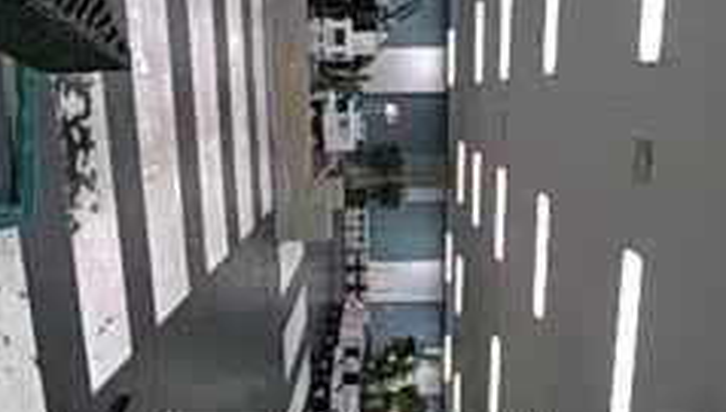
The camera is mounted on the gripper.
the spot at pixel <147, 270> camera depth: 306cm.
the spot at pixel <629, 105> distance to camera: 424cm.
depth to the spot at pixel <343, 233>: 1312cm.
camera-to-spot at pixel <581, 370> distance: 509cm.
the spot at pixel <385, 181> distance to camera: 1310cm.
